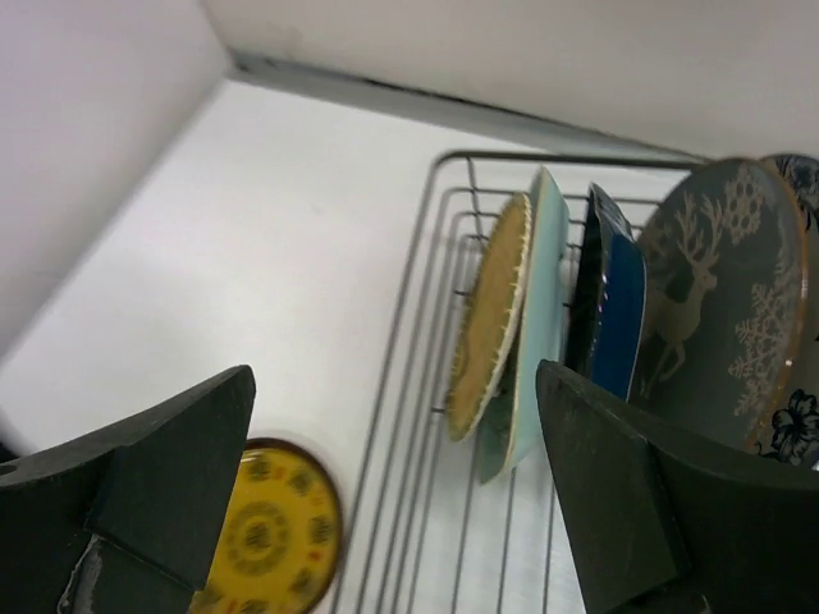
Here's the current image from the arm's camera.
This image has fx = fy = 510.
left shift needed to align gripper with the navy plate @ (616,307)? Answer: No.
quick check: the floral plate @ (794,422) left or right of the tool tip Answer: right
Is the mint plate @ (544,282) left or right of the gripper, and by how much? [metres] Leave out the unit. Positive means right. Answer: 0.085
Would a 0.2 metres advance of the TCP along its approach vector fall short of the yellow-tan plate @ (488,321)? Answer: No.
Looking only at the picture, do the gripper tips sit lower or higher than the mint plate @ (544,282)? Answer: Lower.
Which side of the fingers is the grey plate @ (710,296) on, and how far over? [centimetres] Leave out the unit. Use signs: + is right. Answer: 18.7
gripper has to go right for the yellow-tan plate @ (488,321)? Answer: Yes.
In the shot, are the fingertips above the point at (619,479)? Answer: Yes.
